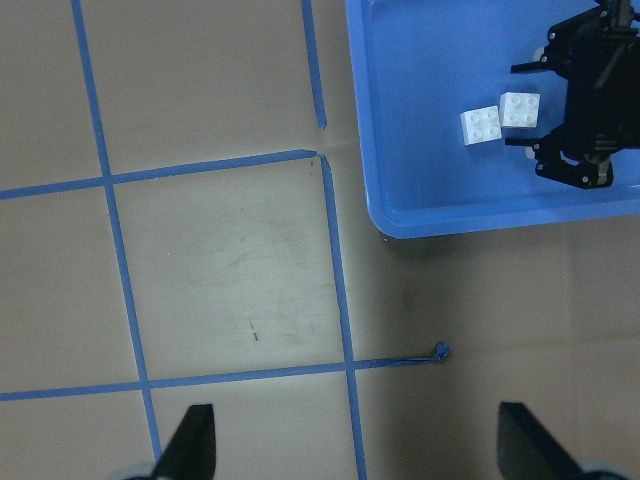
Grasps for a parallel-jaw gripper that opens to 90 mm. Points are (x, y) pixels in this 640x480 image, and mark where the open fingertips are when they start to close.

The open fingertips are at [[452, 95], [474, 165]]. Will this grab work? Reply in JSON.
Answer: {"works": true}

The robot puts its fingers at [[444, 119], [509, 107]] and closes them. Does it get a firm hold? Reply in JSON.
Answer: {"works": false, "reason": "blocked"}

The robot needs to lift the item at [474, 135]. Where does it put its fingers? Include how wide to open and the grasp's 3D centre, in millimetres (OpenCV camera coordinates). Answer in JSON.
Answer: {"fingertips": [[470, 87], [482, 165]], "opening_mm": 79, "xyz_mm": [156, -117, 471]}

